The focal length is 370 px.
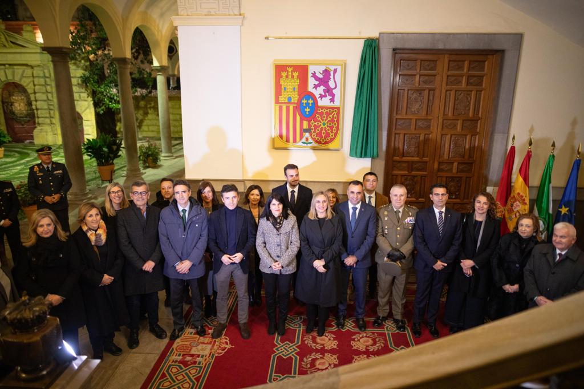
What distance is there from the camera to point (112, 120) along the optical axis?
18.0m

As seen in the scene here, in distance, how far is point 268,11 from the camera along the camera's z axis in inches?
217

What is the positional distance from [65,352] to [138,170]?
10487 millimetres

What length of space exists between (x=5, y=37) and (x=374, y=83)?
61.0ft

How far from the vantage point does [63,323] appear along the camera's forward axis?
3445mm

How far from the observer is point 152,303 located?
13.5ft

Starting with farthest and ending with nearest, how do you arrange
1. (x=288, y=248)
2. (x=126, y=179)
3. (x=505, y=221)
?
(x=126, y=179), (x=505, y=221), (x=288, y=248)

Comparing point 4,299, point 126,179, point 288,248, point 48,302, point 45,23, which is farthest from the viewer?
point 126,179

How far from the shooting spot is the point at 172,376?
356 centimetres

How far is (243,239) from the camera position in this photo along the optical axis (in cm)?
409

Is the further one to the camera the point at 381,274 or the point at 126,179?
the point at 126,179

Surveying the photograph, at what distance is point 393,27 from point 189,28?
306 centimetres

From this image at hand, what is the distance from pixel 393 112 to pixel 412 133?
47cm

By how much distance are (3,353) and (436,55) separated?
602cm

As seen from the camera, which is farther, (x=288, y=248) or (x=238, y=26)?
(x=238, y=26)

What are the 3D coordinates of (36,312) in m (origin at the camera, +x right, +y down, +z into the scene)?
(-0.97, 0.45, 1.40)

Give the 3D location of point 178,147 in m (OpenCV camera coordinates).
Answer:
(-5.63, -2.33, 18.25)

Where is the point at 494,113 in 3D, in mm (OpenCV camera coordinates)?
(3123, -1247, 5695)

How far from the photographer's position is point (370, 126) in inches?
224

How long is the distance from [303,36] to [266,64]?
69 centimetres

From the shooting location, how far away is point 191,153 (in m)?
6.03

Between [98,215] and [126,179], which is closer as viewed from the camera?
[98,215]

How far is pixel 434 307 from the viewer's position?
4.20m
